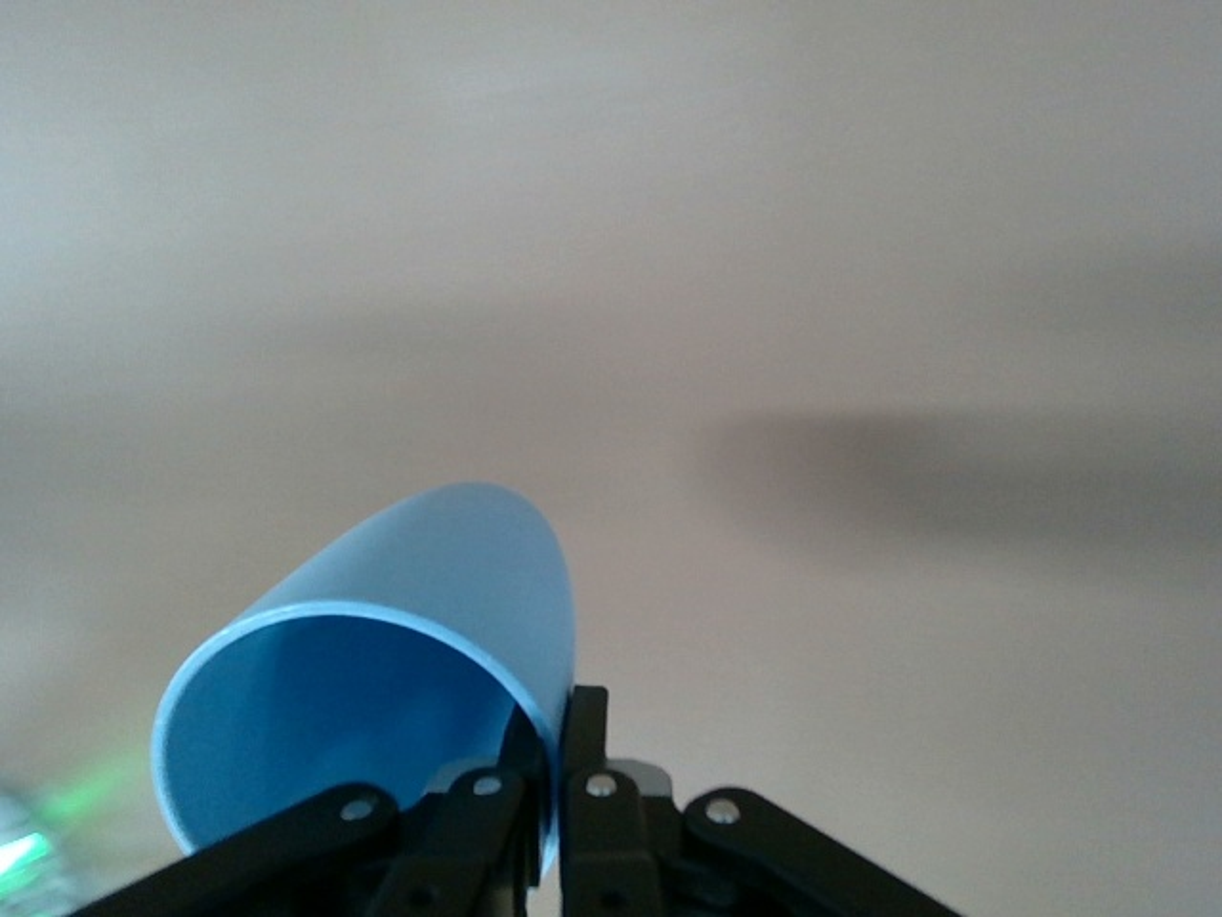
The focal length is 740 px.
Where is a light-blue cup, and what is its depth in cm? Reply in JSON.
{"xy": [384, 667], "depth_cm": 19.3}
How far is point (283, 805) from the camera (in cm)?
15.5
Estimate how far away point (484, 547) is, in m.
0.156
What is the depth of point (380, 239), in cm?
41.8
